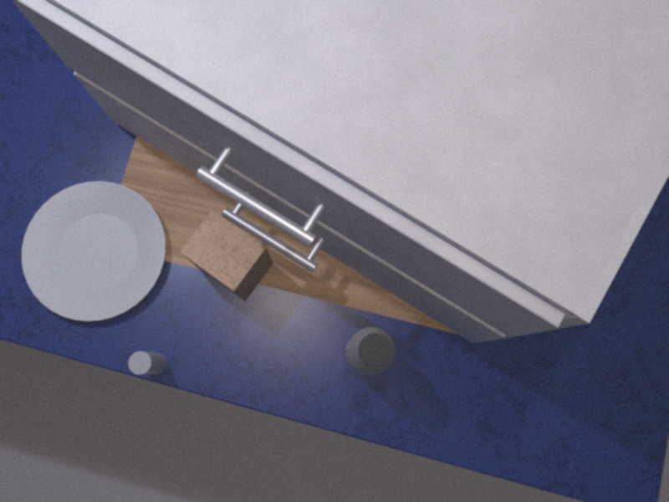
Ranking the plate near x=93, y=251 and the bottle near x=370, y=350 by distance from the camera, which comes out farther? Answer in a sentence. The plate, it's more distant.
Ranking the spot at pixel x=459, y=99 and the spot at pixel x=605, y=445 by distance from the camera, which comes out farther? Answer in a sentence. The spot at pixel x=605, y=445, it's more distant.
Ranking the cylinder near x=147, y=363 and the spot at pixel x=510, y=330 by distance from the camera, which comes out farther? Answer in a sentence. The cylinder near x=147, y=363, it's more distant.
